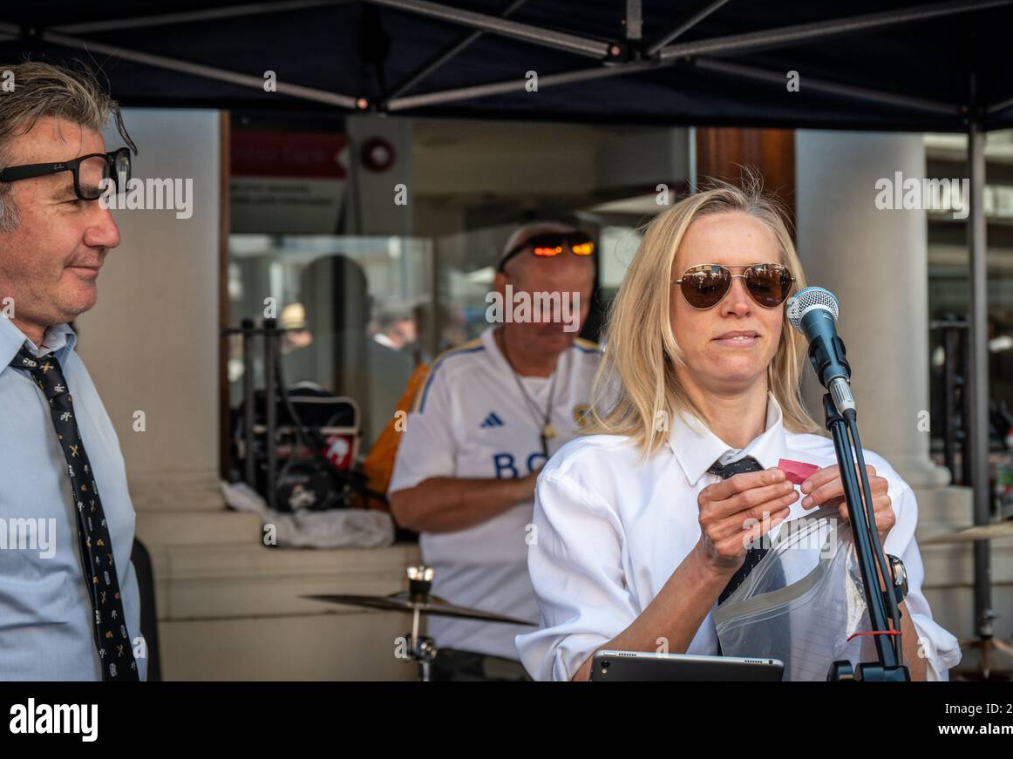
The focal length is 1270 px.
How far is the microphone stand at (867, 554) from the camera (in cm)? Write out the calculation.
Opposite edges: (853, 409), (860, 680)
Physical size across the view ~ 33.7 cm
Size in pixels = sqrt((860 - 853)**2 + (680 - 409)**2) = 271 px
Depth = focal length * physical size / size in pixels = 1270 * 33.7 / 271 = 157.9 cm
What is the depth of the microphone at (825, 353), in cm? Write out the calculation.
Opposite edges: (818, 286), (839, 415)
Physical size across the view ~ 18.0 cm
Size in pixels = sqrt((839 - 818)**2 + (415 - 286)**2) = 131 px
Depth = focal length * physical size / size in pixels = 1270 * 18.0 / 131 = 174.5 cm
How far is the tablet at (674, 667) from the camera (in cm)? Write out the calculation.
Opposite edges: (590, 666), (784, 666)
Physical size across the view ~ 24.7 cm
Size in pixels = 784 - 590 = 194 px
Depth = focal length * physical size / size in pixels = 1270 * 24.7 / 194 = 161.7 cm
